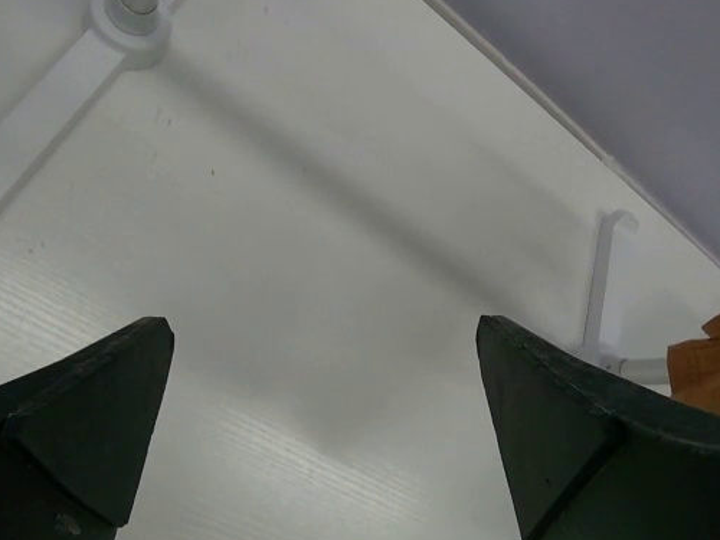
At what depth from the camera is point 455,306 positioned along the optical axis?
506mm

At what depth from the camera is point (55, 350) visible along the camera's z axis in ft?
1.13

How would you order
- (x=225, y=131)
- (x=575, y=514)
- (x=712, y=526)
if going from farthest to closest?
1. (x=225, y=131)
2. (x=575, y=514)
3. (x=712, y=526)

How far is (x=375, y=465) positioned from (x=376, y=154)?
260 mm

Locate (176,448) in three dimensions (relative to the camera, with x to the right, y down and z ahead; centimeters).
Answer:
(-12.1, 11.8, 36.8)

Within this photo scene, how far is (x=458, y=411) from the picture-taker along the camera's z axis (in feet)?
1.59

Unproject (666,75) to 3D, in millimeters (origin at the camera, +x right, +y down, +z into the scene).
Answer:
(306, -195, 566)

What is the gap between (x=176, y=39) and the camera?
426 millimetres

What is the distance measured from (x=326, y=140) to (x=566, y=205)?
28.7 centimetres

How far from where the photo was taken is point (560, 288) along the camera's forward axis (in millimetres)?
578

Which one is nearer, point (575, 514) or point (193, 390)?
point (575, 514)

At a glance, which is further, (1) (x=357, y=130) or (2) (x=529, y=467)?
(1) (x=357, y=130)

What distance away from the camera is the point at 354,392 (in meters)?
0.44

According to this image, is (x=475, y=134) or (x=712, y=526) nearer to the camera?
(x=712, y=526)

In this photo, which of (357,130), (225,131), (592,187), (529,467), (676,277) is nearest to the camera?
(529,467)

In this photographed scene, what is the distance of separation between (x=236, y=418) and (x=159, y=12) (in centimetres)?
29.4

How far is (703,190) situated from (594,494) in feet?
2.31

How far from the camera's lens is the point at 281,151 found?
45.1 centimetres

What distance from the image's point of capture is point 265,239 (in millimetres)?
429

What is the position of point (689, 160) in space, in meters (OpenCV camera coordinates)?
(0.373, -0.124, 0.643)

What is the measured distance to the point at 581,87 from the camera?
24.30 inches

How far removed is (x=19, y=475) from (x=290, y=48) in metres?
0.45

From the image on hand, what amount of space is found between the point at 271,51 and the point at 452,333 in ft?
0.94
